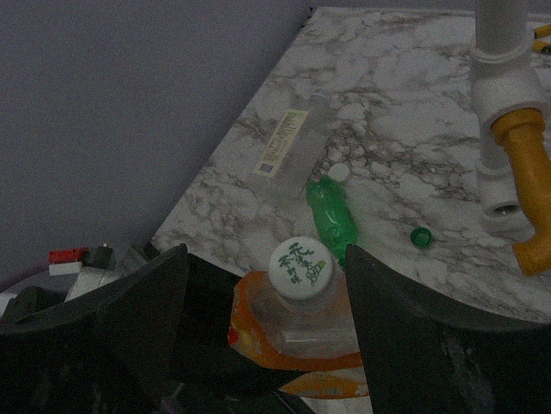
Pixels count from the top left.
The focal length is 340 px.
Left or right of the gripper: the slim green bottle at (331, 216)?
That's right.

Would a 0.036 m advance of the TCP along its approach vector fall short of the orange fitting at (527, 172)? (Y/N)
Y

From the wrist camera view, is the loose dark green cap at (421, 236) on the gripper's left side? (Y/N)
N

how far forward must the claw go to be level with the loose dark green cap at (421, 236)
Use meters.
Around 0.203 m forward.

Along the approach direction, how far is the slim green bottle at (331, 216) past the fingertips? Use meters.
Around 0.248 m forward.

